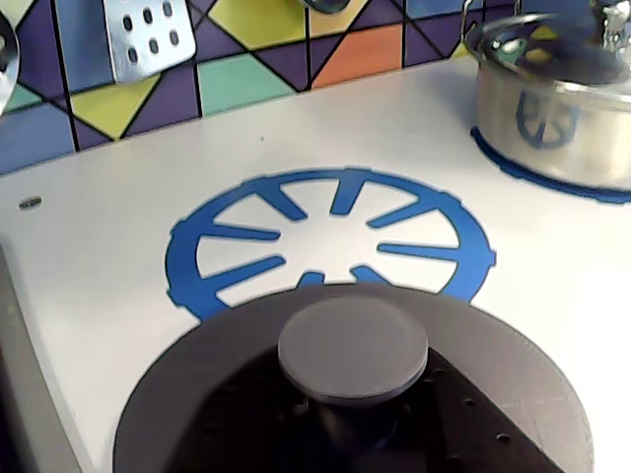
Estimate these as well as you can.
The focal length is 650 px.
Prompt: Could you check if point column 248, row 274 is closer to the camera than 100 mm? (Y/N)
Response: N

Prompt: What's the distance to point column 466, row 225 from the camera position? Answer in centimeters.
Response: 20.6 cm

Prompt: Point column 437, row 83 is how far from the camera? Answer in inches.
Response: 12.6 in

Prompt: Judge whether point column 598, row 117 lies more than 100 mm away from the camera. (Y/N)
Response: Y

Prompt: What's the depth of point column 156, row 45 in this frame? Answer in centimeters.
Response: 24.1 cm

